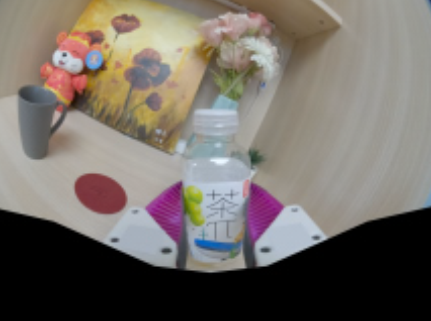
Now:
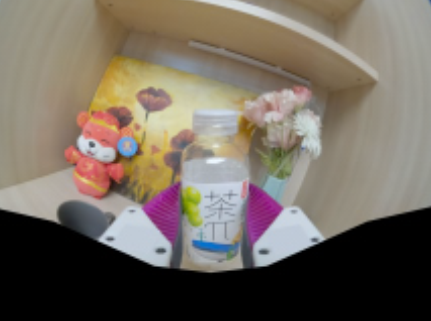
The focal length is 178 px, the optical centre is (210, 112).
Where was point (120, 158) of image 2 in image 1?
[86, 71]
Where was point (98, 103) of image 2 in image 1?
[77, 29]
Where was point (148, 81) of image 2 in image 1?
[123, 10]
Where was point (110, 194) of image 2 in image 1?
[72, 110]
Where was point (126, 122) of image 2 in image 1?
[98, 42]
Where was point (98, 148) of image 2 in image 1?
[68, 58]
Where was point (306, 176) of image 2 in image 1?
[265, 116]
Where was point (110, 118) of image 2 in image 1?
[84, 35]
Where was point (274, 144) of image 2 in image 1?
[227, 64]
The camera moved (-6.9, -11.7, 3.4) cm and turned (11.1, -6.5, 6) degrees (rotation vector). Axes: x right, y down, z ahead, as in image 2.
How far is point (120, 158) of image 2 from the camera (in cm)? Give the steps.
In image 1: (86, 71)
Lens distortion: too large to triangulate
Estimated depth ~ 43.3 cm
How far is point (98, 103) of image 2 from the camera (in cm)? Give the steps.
In image 1: (77, 29)
Lens distortion: too large to triangulate
Estimated depth ~ 46.7 cm
